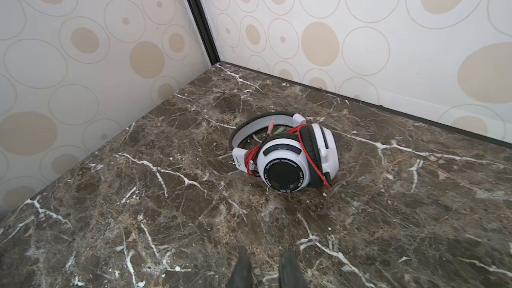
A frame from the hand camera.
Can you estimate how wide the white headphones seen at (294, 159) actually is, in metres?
0.183 m
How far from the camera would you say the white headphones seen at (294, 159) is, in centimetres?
35.5 cm
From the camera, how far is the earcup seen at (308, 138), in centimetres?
35.9 cm
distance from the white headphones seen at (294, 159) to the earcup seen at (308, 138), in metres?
0.038 m
